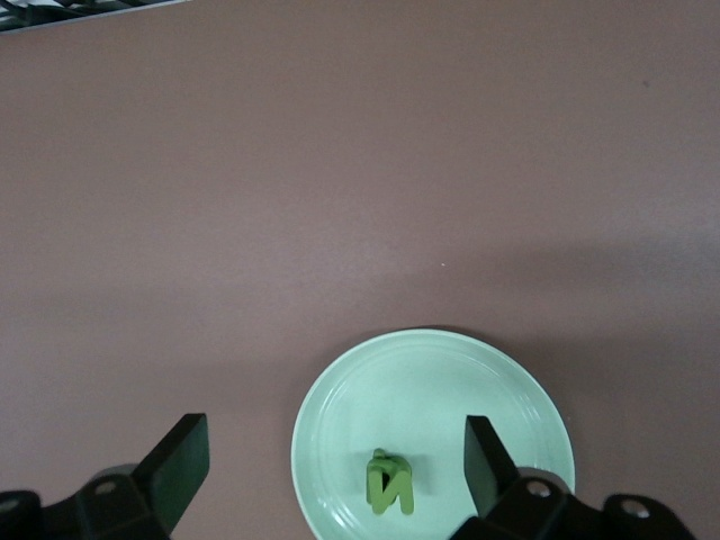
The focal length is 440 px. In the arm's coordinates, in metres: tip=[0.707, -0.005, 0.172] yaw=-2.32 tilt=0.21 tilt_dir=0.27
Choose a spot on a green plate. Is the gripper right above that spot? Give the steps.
Green plate: pixel (401, 393)
Where the gripper would land: (391, 361)
Gap right in the image ≈ 0.007 m
Gap up in the image ≈ -0.025 m
Image right, in the arm's axes = (cos(yaw), sin(yaw)) = (cos(-2.32), sin(-2.32)) = (-0.681, -0.732)
Image up, in the arm's axes = (-sin(yaw), cos(yaw)) = (0.732, -0.681)
Move = gap right × image right + gap up × image up = 0.007 × (-0.681, -0.732) + (-0.025) × (0.732, -0.681) = (-0.023, 0.012) m
Goal = tip + move = (0.707, -0.005) + (-0.023, 0.012) = (0.684, 0.007) m
Distance to move = √((-0.023)² + 0.012²) = 0.026 m
Lined up (within 0.02 m)? 0.026 ≥ 0.02, so no
